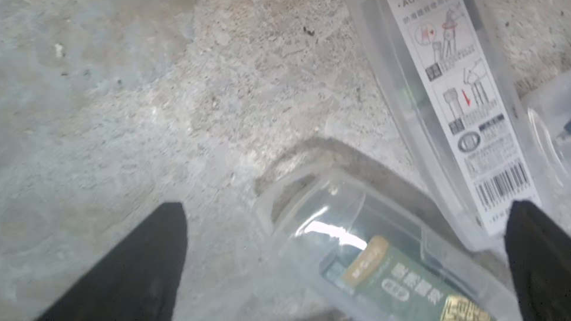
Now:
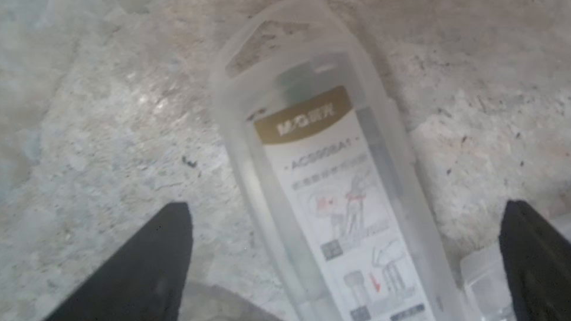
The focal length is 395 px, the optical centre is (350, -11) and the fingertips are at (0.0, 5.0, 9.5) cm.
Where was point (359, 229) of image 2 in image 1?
[453, 53]
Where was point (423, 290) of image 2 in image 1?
[502, 101]
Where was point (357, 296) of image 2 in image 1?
[453, 110]
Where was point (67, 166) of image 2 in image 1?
[214, 42]
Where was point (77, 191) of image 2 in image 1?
[222, 63]
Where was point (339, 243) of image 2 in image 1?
[439, 66]
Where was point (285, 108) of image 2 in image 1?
out of view
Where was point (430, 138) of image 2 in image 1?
out of view
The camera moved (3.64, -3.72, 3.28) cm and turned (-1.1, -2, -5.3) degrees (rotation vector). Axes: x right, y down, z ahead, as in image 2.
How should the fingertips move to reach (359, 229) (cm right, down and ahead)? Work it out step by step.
In image 1: (453, 53)
Lens distortion: small
Without the rotation = (453, 53) rotated by (1.1, 2, 5.3) degrees = (461, 56)
Parallax in y = 56 - 229 = -173 px
Pixels from centre = 56 - (-11) = 67 px
Depth = (focal length · move down - pixels from centre · move ahead) / parallax = (395 · (-3.72) - 67 · 3.28) / (-173) = (-1469.4 - 219.76) / (-173) = -1689.16 / (-173) = 9.8 cm
Right of the camera ≈ 0.2 cm
Down from the camera ≈ 5.5 cm
From the fingertips = (right, down, depth) - fingertips = (0.2, 5.5, 9.8) - (0.0, 5.0, 9.5) = (0.2, 0.5, 0.3) cm
Between the fingers? yes
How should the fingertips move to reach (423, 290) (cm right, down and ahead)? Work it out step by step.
In image 1: (502, 101)
Lens distortion: small
Without the rotation = (502, 101) rotated by (1.1, 2, 5.3) degrees = (506, 109)
Parallax in y = 109 - 290 = -181 px
Pixels from centre = 109 - (-11) = 120 px
Depth = (focal length · move down - pixels from centre · move ahead) / parallax = (395 · (-3.72) - 120 · 3.28) / (-181) = (-1469.4 - 393.6) / (-181) = -1863 / (-181) = 10.3 cm
Right of the camera ≈ 1.9 cm
Down from the camera ≈ 7.3 cm
From the fingertips = (right, down, depth) - fingertips = (1.9, 7.3, 10.3) - (0.0, 5.0, 9.5) = (1.9, 2.3, 0.8) cm
Between the fingers? no
